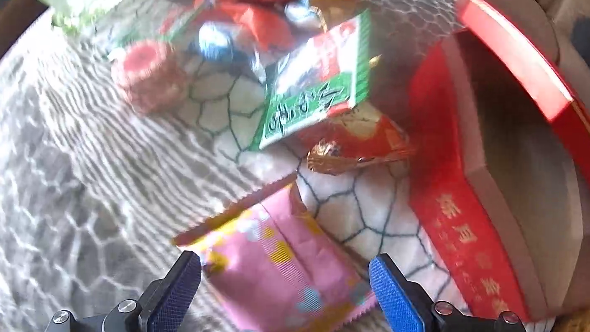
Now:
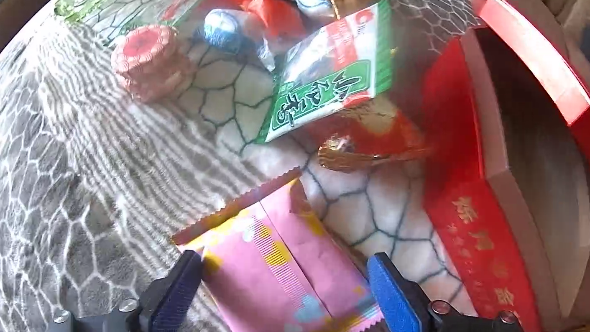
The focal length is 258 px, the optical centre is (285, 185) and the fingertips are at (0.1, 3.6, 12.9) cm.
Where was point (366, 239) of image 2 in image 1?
[355, 236]
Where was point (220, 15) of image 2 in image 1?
[213, 29]
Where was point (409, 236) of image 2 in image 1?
[397, 232]
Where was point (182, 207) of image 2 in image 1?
[184, 211]
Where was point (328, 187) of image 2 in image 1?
[319, 188]
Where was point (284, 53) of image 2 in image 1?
[274, 65]
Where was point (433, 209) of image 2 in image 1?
[419, 206]
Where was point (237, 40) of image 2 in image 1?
[230, 53]
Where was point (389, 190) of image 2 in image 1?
[376, 189]
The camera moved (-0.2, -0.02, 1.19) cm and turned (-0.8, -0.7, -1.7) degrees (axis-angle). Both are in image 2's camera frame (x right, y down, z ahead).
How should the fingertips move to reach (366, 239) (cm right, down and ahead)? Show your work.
Match in image 1: (355, 236)
Lens distortion: small
Without the rotation = (355, 236) rotated by (0.8, 0.7, 1.7) degrees = (357, 235)
Parallax in x = 357 − 366 = -9 px, too small to triangulate
Depth by eye ≈ 13.7 cm
Right of the camera ≈ 4.5 cm
Down from the camera ≈ 3.0 cm
From the fingertips = (right, down, depth) − fingertips = (4.5, 3.0, 13.7) − (0.1, 3.6, 12.9) = (4.4, -0.6, 0.8) cm
Between the fingers? maybe
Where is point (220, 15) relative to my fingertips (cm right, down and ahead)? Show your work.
Match in image 1: (213, 29)
Lens distortion: too large to triangulate
Depth by eye ≈ 14.7 cm
Right of the camera ≈ -4.5 cm
Down from the camera ≈ -11.8 cm
From the fingertips = (right, down, depth) − fingertips = (-4.5, -11.8, 14.7) − (0.1, 3.6, 12.9) = (-4.6, -15.4, 1.8) cm
Between the fingers? no
